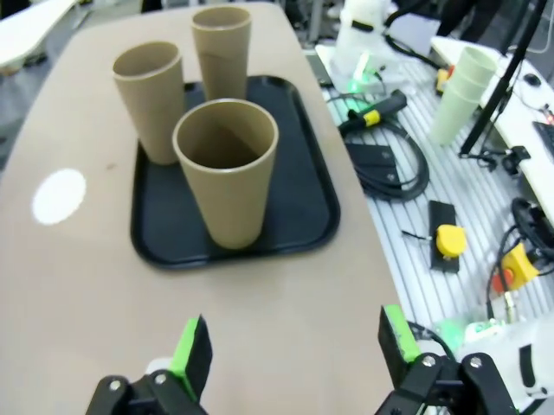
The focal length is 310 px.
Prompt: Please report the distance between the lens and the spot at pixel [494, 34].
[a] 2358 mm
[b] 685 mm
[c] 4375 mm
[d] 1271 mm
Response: [a]

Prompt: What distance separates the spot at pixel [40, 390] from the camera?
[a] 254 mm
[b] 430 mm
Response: [a]

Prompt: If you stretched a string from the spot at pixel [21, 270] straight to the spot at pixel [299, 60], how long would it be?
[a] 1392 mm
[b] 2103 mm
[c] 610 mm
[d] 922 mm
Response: [c]

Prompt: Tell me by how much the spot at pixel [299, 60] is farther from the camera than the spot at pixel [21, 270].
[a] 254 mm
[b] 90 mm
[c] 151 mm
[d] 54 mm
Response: [a]

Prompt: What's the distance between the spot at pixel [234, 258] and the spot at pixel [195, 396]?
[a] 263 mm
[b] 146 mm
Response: [a]

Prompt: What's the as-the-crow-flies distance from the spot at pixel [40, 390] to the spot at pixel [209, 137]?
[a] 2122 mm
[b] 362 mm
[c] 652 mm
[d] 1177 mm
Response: [b]

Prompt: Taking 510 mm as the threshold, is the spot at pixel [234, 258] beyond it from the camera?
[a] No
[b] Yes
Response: [a]

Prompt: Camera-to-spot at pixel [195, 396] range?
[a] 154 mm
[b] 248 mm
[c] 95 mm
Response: [c]

